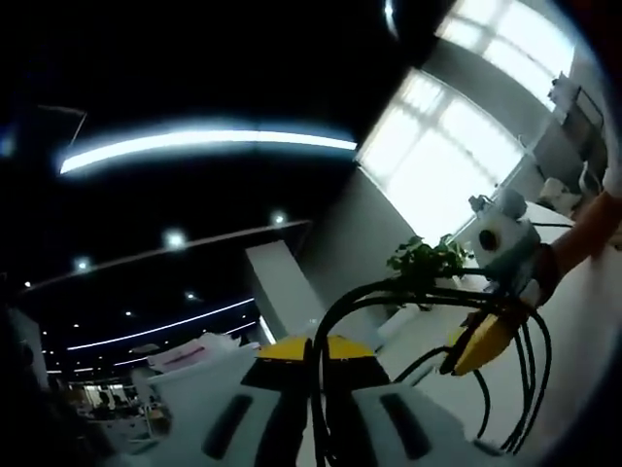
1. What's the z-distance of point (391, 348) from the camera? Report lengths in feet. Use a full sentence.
From the viewpoint of this photo, point (391, 348) is 2.1 feet away.
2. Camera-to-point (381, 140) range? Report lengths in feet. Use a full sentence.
Point (381, 140) has a depth from the camera of 8.6 feet.
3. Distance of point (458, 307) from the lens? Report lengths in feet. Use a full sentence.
The camera sees point (458, 307) at a depth of 1.7 feet.
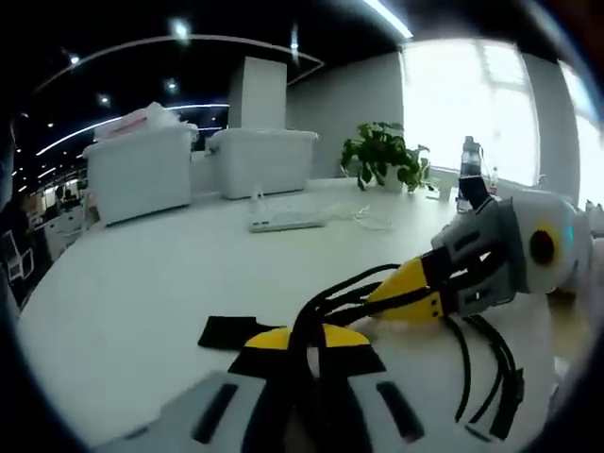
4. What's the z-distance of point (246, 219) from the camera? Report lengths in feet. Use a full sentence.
From the viewpoint of this photo, point (246, 219) is 1.4 feet away.
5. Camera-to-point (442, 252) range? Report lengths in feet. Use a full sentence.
Point (442, 252) has a depth from the camera of 0.4 feet.
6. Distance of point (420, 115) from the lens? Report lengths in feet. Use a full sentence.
The camera sees point (420, 115) at a depth of 6.2 feet.
